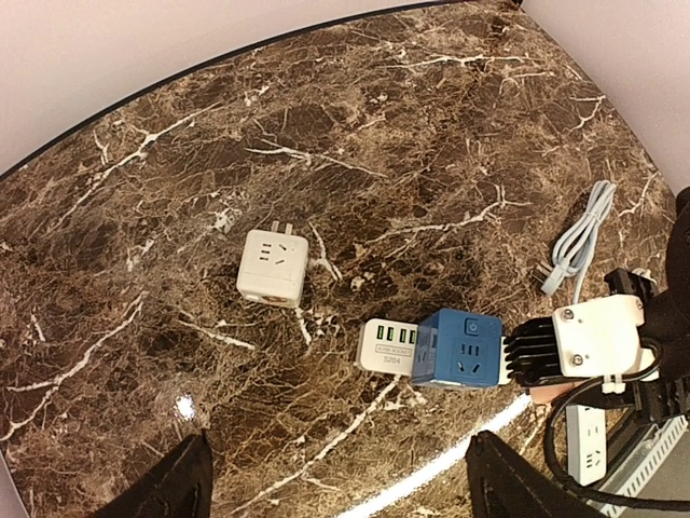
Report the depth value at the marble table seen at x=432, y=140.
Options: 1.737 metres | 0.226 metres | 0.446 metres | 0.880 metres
0.446 metres
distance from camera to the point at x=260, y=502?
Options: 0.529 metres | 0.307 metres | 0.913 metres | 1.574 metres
0.307 metres
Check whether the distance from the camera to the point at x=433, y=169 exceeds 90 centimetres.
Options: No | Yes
No
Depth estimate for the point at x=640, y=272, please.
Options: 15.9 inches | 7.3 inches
15.9 inches
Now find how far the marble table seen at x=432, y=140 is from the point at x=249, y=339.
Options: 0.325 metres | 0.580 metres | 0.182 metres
0.325 metres
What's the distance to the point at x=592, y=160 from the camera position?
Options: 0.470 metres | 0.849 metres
0.470 metres
